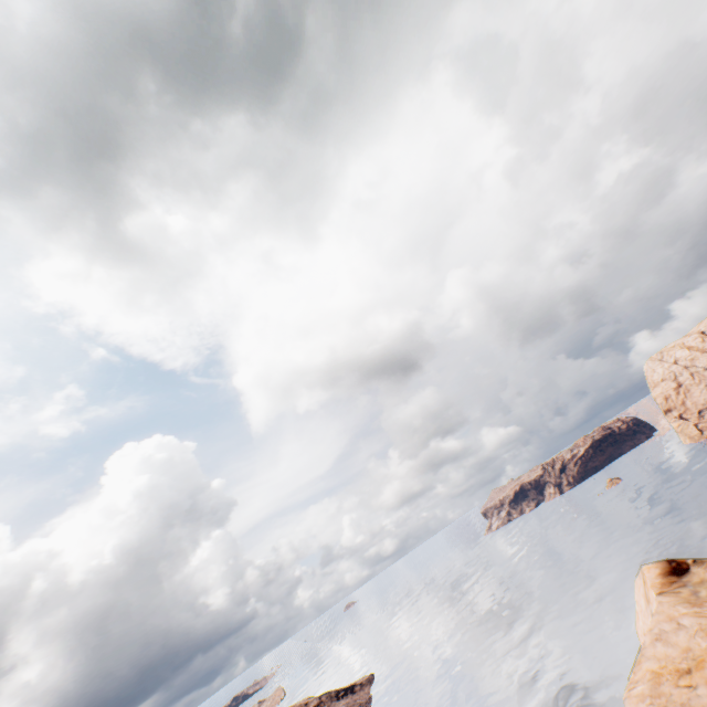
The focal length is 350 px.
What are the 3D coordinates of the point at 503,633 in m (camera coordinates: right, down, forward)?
(31.55, 59.02, 74.50)

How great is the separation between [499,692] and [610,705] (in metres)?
21.6

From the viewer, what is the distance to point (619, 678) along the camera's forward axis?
4356 cm

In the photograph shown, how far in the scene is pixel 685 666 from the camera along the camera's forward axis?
11422mm

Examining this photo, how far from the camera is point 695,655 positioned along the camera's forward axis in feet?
37.6

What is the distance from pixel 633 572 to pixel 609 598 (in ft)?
24.3

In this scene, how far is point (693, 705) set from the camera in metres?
10.3

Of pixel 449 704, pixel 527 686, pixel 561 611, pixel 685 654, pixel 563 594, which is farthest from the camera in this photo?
pixel 563 594

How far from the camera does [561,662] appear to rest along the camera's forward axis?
53.5 meters

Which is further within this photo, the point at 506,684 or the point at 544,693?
the point at 506,684

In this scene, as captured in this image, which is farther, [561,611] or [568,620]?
[561,611]

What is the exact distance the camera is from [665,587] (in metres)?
15.3

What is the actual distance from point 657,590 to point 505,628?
8053 cm

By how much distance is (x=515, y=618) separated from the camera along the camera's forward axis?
254ft

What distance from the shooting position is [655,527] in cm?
7525

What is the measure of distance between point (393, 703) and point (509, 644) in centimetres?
3029

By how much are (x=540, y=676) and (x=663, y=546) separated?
34597 mm

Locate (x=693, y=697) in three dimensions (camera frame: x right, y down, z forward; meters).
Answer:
(10.05, 10.18, 10.46)

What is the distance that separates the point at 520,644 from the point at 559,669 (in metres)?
15.6

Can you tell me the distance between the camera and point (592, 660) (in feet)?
163

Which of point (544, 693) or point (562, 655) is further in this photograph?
point (562, 655)

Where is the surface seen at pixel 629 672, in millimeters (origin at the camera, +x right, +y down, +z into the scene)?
(33941, 39246, 43531)

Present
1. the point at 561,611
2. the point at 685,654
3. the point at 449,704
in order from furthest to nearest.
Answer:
the point at 561,611, the point at 449,704, the point at 685,654
